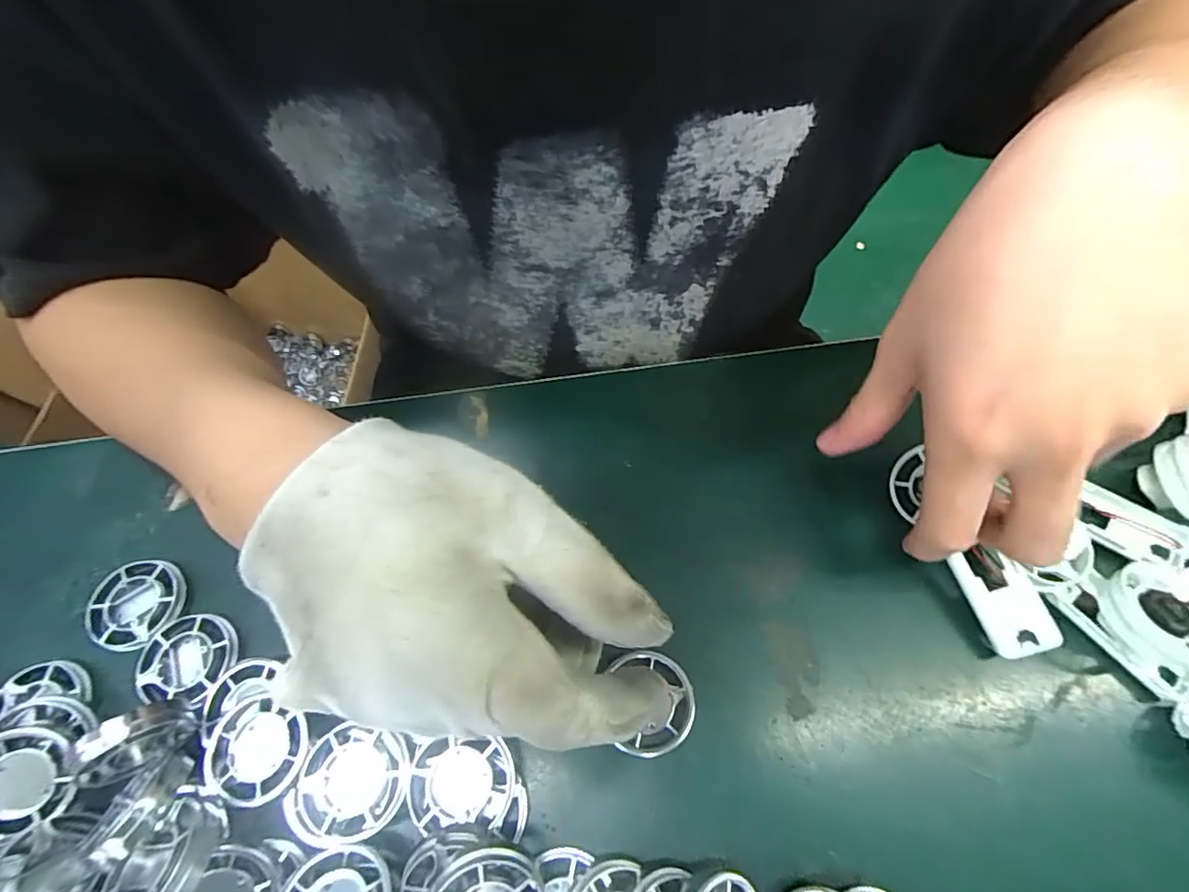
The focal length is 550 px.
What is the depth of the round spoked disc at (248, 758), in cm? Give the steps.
Opposite edges: (257, 696), (257, 807)
Real size ≈ 4.3 cm
Apparent size = 807 - 696 = 111 px
Distance from the camera = focal length × real size / apparent size = 550 × 4.3 / 111 = 21.3 cm
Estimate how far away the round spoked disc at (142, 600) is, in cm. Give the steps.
Opposite edges: (85, 607), (184, 607)
Real size ≈ 4.5 cm
Apparent size = 184 - 85 = 99 px
Distance from the camera = focal length × real size / apparent size = 550 × 4.5 / 99 = 25.0 cm
